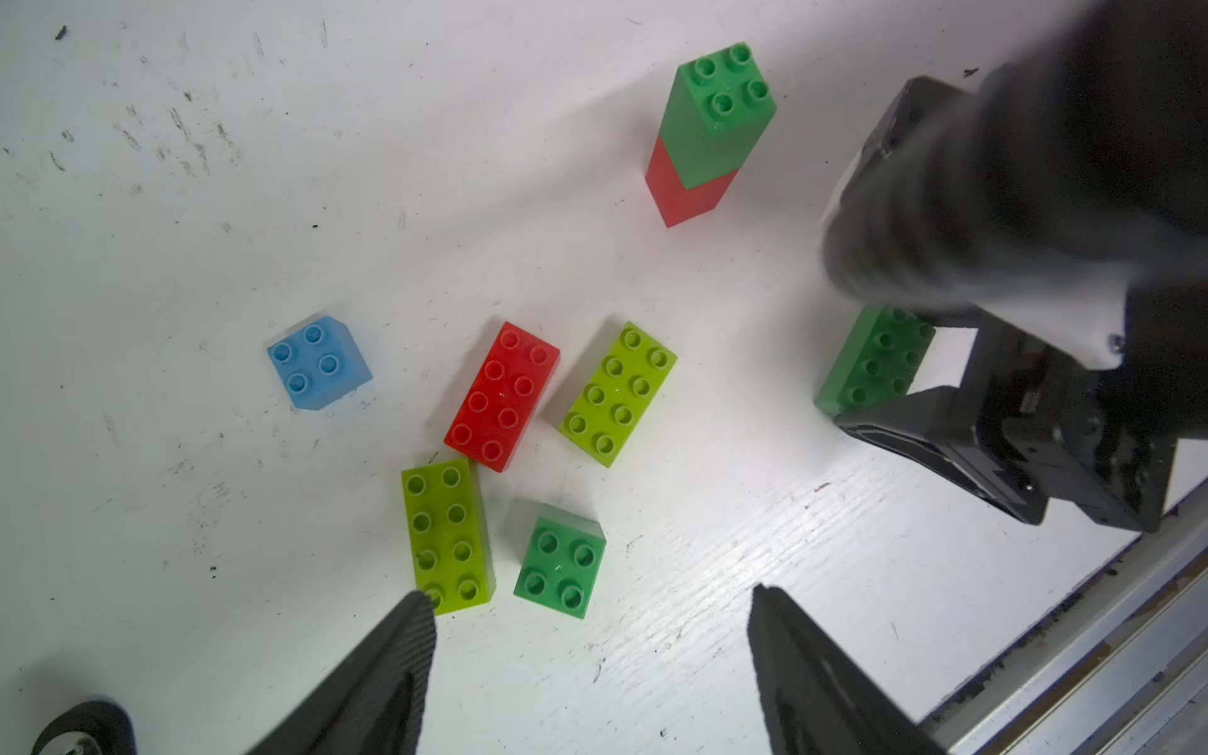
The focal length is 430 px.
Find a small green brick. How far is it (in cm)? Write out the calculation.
Location: (560, 562)
Edges: (526, 550), (597, 572)
Span in pixels = sqrt((597 - 526)^2 + (572 - 550)^2) = 74 px
True span: about 3.1 cm
Depth = focal length * true span / span in pixels = 430 * 3.1 / 74 = 18.0 cm
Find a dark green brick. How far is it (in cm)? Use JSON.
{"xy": [873, 362], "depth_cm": 21.7}
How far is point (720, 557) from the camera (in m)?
0.223
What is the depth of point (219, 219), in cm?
22.9
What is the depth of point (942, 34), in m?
0.277
